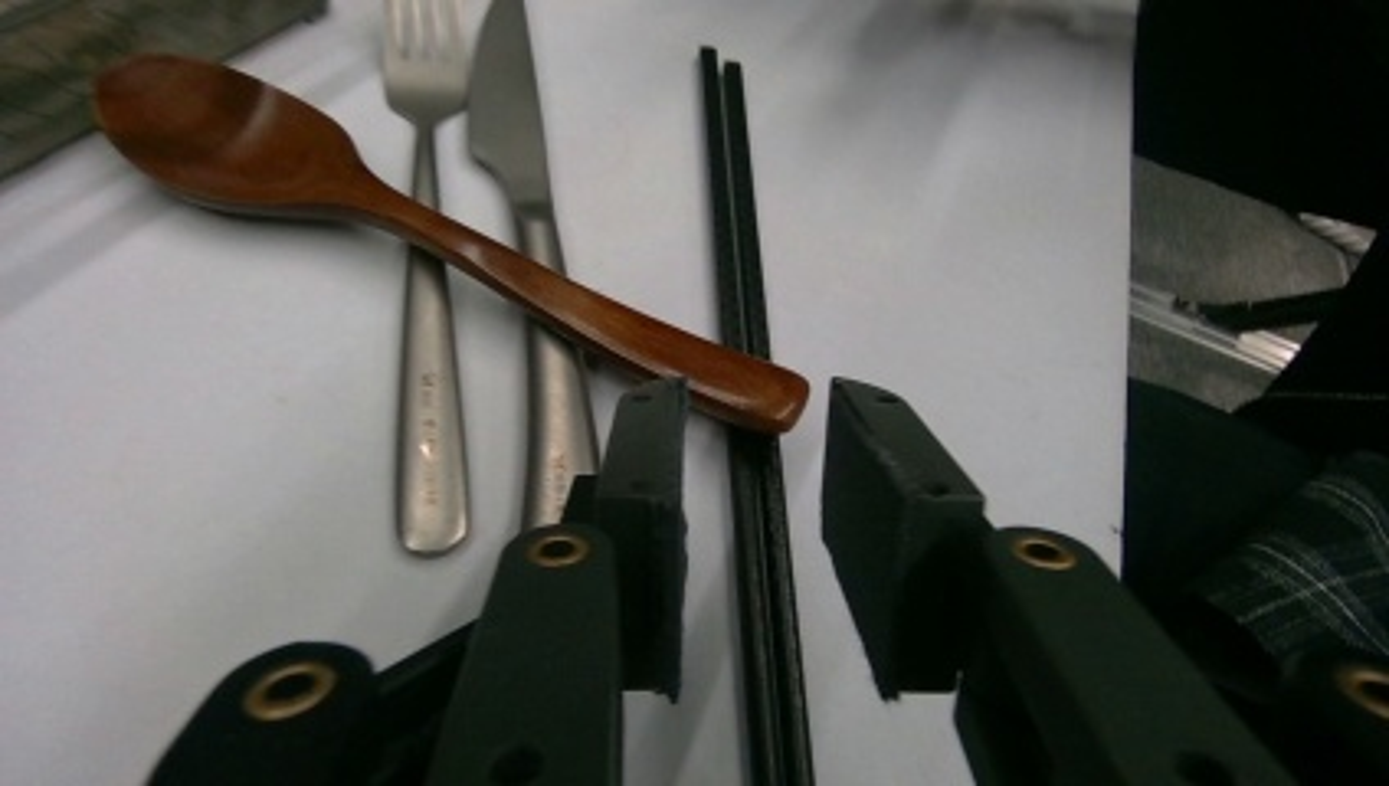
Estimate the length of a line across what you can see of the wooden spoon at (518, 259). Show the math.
Actual size ~ 17.7 cm
Edges: (97, 86), (800, 376)
Apparent size = sqrt((800 - 97)**2 + (376 - 86)**2) = 760 px
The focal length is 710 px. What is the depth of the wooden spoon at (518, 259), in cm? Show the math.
Depth = focal length * actual size / apparent size = 710 * 17.7 / 760 = 16.5 cm
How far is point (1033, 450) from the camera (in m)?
0.17
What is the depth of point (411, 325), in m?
0.16
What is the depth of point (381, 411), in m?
0.15
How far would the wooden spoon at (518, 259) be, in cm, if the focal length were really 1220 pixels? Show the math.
Depth = focal length * actual size / apparent size = 1220 * 17.7 / 760 = 28.4 cm
